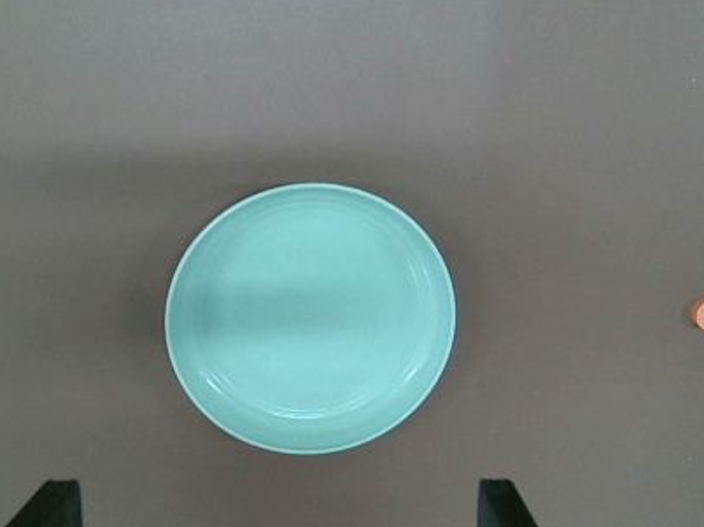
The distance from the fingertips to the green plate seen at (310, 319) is 31.6 centimetres.
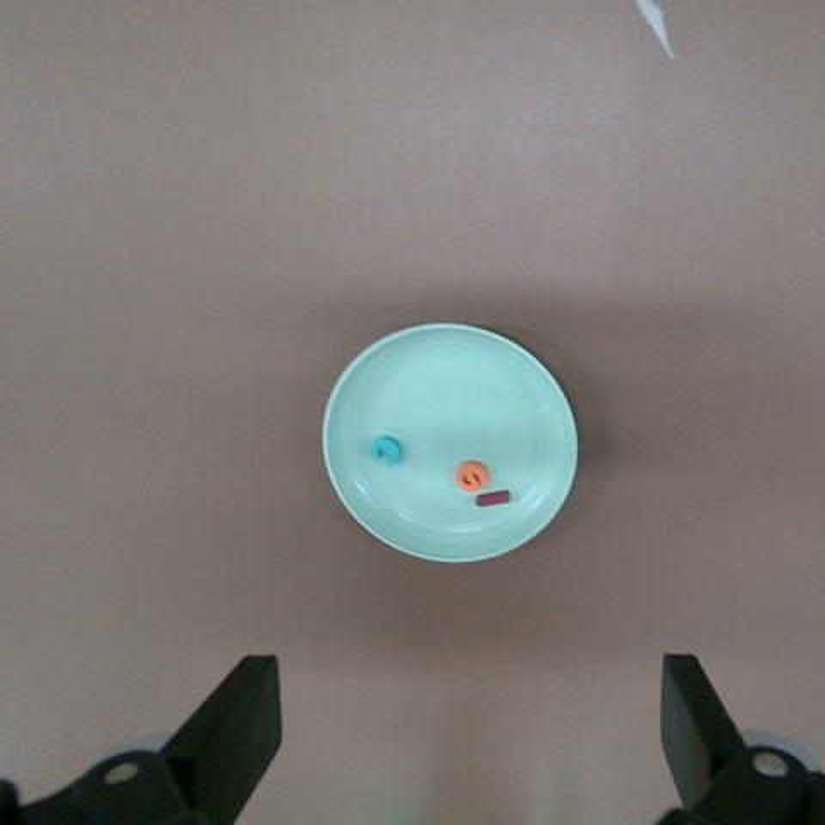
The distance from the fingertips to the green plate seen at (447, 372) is 37.1 centimetres.
